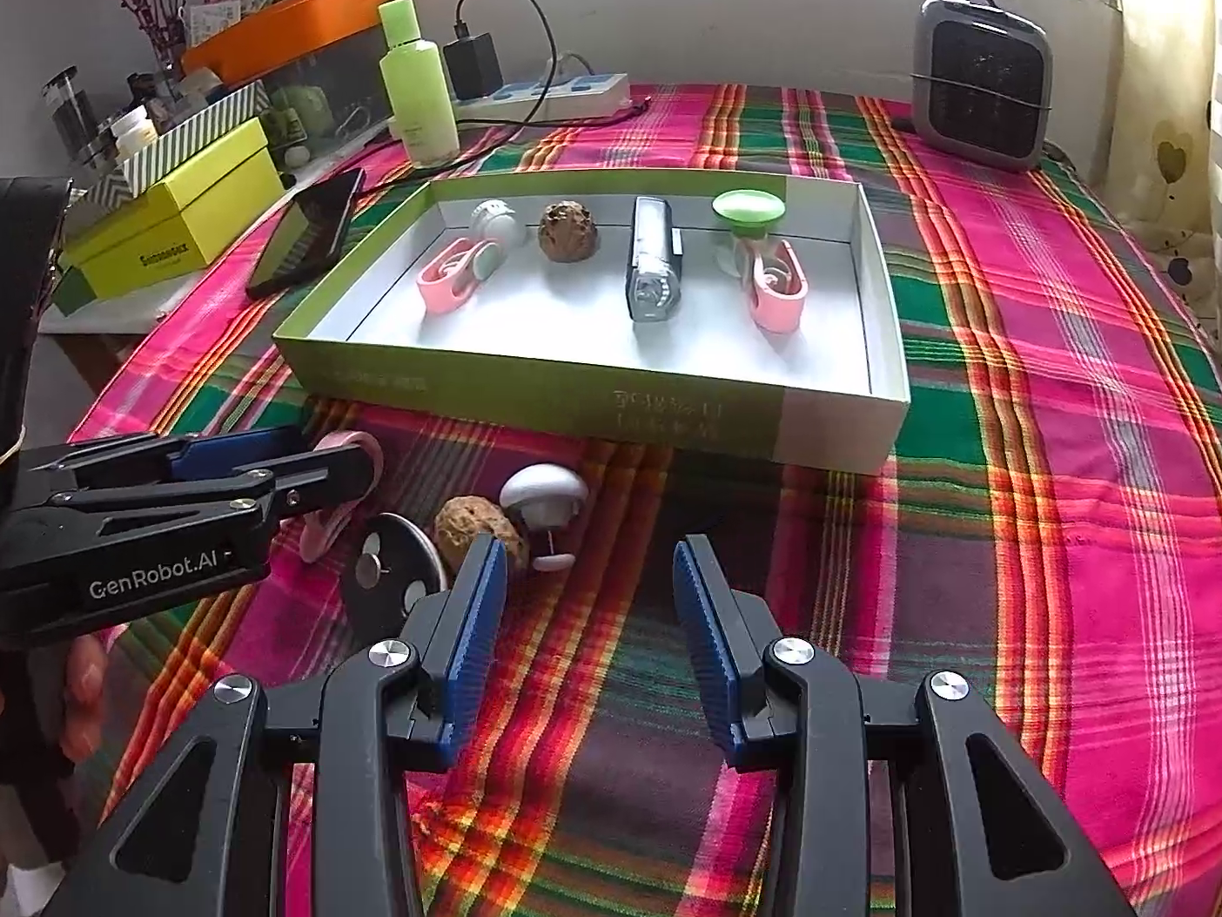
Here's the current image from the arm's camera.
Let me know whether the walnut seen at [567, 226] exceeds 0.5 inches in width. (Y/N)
Y.
